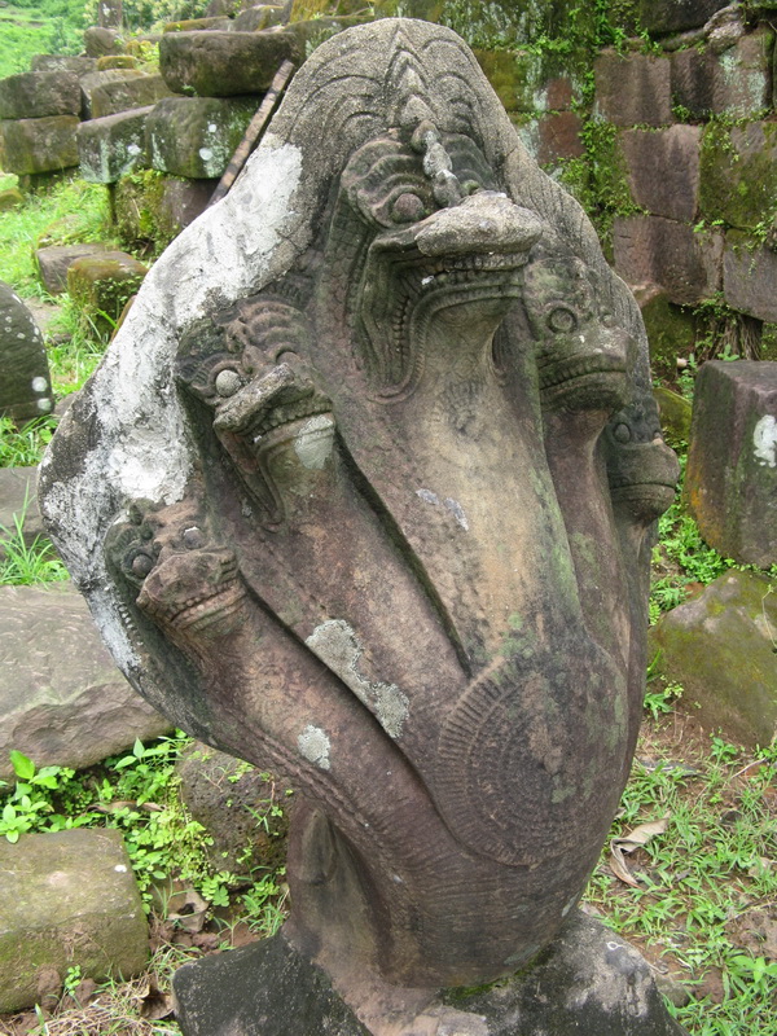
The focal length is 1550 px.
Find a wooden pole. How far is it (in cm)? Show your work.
Position in the image: (253, 132)
Opposite edges: (209, 207), (290, 62)
Size in pixels = √((290 - 209)² + (207 - 62)²) = 166 px
Physical size ≈ 40.1 cm
Depth = focal length × physical size / size in pixels = 1550 × 40.1 / 166 = 374.4 cm
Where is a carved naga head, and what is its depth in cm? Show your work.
Position in the image: (385, 509)
Opposite edges: (338, 35), (439, 983)
Size in pixels = √((439 - 338)² + (983 - 35)²) = 953 px
Physical size ≈ 117.9 cm
Depth = focal length × physical size / size in pixels = 1550 × 117.9 / 953 = 191.8 cm
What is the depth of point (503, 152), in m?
1.97
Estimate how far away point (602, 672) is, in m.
1.94
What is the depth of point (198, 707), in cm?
194.0
